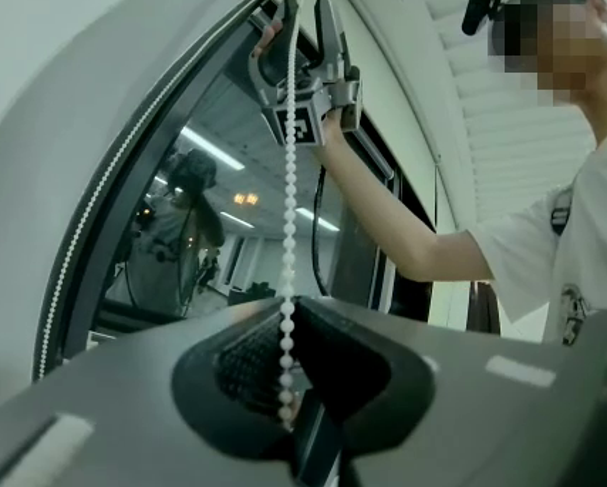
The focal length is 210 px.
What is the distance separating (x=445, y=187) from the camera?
1868 millimetres

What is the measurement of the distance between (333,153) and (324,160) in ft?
0.05

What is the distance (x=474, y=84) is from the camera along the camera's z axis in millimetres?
1022

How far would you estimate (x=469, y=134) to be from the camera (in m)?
1.47

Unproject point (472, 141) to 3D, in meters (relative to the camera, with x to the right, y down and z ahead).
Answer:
(1.581, -0.852, 1.535)

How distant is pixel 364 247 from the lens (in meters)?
0.78

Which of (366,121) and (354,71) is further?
(366,121)

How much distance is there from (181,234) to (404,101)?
131.0cm

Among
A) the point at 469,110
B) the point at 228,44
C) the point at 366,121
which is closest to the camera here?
the point at 228,44

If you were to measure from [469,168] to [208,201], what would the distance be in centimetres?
246.9

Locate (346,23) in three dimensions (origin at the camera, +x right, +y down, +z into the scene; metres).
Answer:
(0.174, -0.813, 0.538)

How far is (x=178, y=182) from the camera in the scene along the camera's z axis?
0.30 metres

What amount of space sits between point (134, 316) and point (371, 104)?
2.891 feet

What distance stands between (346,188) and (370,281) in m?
0.57

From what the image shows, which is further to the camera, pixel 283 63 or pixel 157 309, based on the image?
pixel 157 309

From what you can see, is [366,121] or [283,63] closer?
[283,63]

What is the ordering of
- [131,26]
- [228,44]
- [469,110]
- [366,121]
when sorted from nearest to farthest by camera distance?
1. [131,26]
2. [228,44]
3. [366,121]
4. [469,110]

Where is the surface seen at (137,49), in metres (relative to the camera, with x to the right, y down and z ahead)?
(-0.235, -0.255, 0.171)

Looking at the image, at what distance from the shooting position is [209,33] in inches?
9.36

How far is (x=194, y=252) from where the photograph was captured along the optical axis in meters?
0.34

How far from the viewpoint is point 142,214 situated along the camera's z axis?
26.3 centimetres

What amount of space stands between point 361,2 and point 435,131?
102.8cm

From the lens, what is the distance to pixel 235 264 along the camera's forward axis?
39.9 cm
